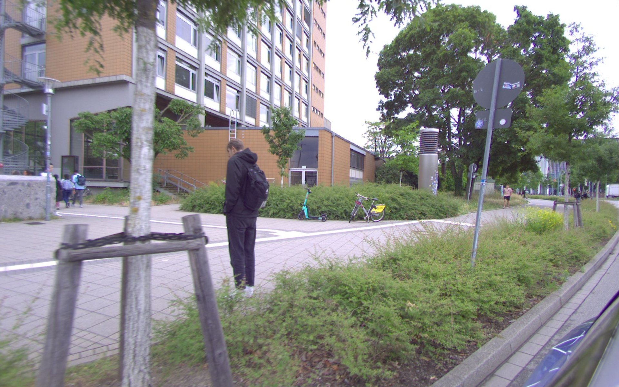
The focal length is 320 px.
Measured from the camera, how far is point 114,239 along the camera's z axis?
23.4 ft

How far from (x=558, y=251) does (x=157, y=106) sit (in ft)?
22.1

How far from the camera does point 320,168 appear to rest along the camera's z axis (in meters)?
21.1

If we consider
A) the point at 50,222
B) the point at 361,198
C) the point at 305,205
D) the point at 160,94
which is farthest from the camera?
the point at 305,205

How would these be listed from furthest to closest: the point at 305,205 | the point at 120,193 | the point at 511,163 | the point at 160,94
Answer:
the point at 511,163 > the point at 120,193 > the point at 305,205 > the point at 160,94

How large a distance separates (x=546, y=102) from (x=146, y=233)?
11502 mm

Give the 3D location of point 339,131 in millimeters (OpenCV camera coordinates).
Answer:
(2802, -4557, 26122)

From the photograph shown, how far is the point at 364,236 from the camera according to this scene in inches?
345

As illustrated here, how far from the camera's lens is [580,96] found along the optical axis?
910 centimetres

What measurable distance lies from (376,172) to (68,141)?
28451 mm

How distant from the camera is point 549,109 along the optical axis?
916 cm

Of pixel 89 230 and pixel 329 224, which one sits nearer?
pixel 89 230

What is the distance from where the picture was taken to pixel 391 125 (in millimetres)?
43037

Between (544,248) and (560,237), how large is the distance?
5.04 ft

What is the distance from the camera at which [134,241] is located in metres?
7.05

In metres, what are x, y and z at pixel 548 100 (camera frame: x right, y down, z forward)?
(7.01, -2.49, 9.22)

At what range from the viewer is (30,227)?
843cm

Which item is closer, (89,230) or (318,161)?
(89,230)

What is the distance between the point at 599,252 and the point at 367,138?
63.9 metres

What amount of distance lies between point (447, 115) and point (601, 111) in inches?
932

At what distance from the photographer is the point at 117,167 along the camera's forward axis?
72.8 feet

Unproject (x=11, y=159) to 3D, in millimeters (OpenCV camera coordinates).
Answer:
(-22532, -2212, 24554)
